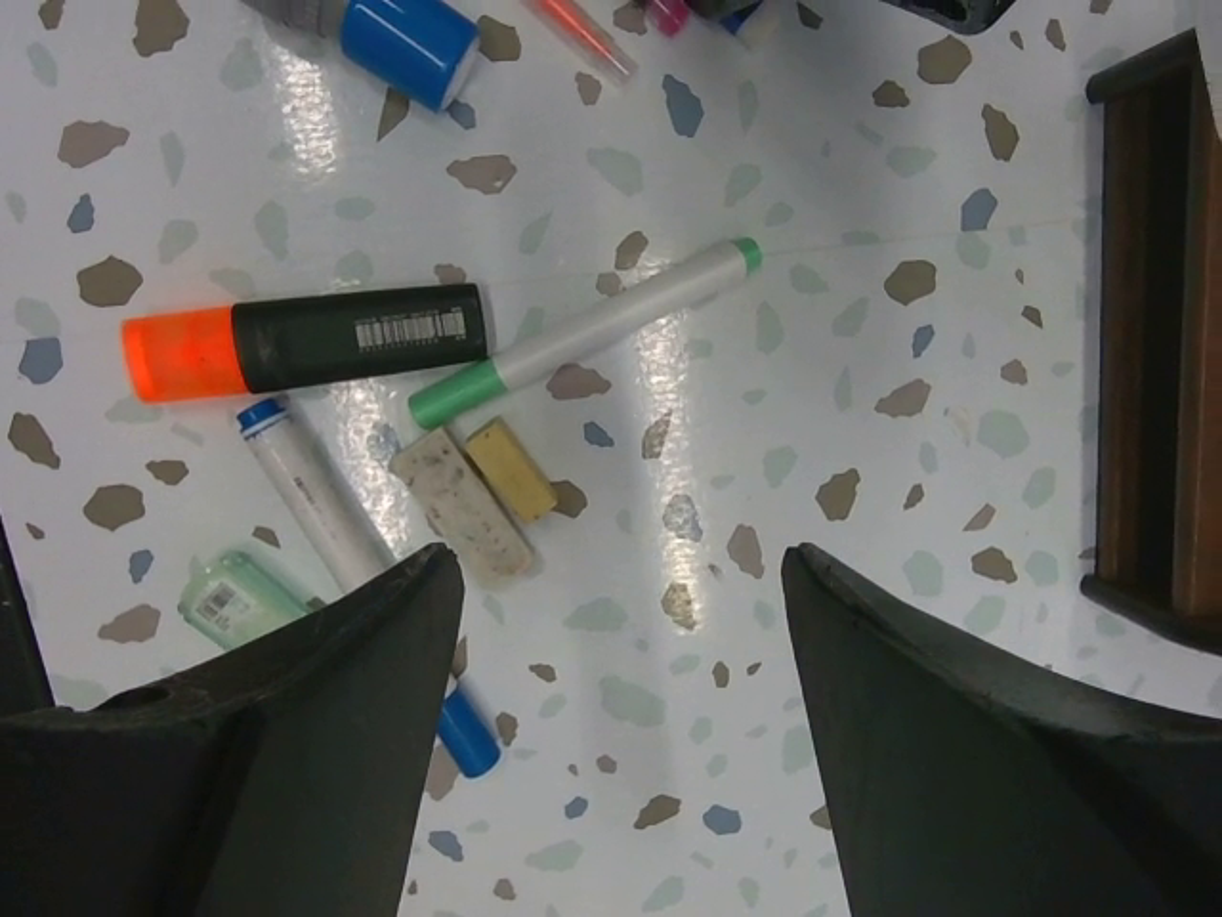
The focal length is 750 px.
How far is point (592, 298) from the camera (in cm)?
24.7
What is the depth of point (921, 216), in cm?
25.3
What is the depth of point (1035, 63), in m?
0.248
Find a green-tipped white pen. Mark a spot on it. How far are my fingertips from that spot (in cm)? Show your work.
Where the fingertips would meet: pixel (619, 560), depth ≈ 14.9 cm
Green-tipped white pen: pixel (596, 331), depth ≈ 24.4 cm
Ahead = object depth − fingertip depth = 24.4 − 14.9 = 9.5 cm
Right of the fingertips ≈ -0.8 cm
Down from the fingertips ≈ -6.3 cm
Total distance = √(ahead² + right² + down²) = √(9.5² + (-0.8)² + (-6.3)²) = 11.4 cm
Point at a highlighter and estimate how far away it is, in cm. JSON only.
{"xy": [306, 344], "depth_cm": 22.4}
